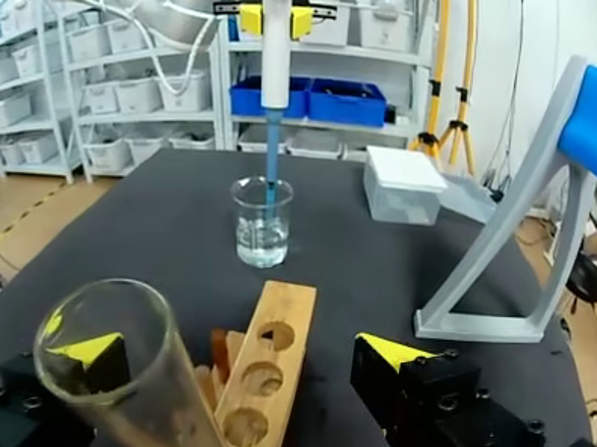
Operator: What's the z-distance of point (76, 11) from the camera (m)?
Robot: 1.379
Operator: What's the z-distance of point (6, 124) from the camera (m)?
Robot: 1.901
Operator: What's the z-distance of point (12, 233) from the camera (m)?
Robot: 1.508
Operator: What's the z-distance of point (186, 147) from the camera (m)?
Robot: 1.884
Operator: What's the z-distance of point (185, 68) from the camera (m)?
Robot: 2.025
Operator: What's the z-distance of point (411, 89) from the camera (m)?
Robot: 1.972
